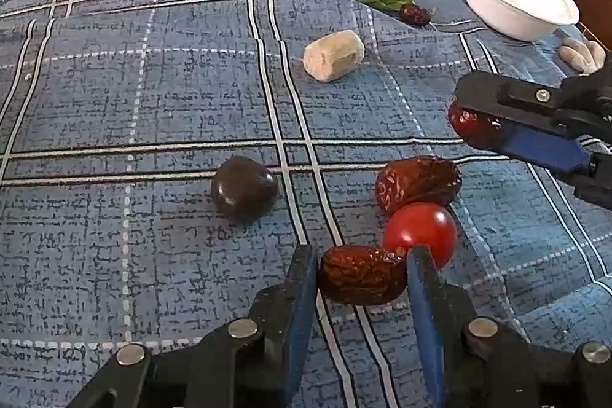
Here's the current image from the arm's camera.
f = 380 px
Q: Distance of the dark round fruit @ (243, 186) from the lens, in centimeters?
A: 13.9
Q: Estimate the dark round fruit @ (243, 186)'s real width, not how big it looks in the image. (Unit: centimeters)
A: 2.6
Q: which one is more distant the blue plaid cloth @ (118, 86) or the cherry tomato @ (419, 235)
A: blue plaid cloth
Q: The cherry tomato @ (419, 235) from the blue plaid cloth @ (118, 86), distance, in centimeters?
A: 16.7
